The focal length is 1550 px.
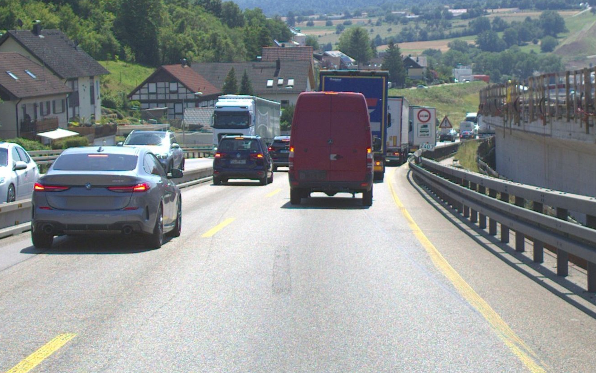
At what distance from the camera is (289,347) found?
11.6 metres

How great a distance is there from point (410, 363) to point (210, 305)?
4026mm

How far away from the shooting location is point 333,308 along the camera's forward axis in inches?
565

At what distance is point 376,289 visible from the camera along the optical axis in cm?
1615

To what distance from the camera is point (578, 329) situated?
42.8ft

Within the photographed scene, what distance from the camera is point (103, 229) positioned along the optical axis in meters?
20.5

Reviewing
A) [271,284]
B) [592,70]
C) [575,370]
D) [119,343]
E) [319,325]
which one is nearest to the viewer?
[575,370]

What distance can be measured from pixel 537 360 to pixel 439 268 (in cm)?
811

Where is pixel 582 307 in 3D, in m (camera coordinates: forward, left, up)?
(14.77, -2.70, -1.15)

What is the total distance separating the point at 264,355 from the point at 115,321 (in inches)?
90.2

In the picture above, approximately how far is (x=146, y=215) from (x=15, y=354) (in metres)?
9.52

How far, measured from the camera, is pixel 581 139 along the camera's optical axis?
2113 inches

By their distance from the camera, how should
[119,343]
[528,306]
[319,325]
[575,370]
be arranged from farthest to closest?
[528,306] → [319,325] → [119,343] → [575,370]

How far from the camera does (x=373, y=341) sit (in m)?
12.0

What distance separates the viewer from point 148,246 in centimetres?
2212

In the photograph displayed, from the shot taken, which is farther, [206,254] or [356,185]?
[356,185]

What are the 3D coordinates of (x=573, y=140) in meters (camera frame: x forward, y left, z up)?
(57.52, -10.19, 1.70)

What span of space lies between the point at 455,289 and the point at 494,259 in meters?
4.35

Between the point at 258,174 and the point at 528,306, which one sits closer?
the point at 528,306

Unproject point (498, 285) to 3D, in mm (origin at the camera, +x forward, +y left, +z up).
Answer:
(16815, -2176, -1066)

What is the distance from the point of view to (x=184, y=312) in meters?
13.9

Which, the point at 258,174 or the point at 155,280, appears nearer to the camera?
the point at 155,280

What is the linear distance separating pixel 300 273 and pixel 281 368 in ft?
23.9
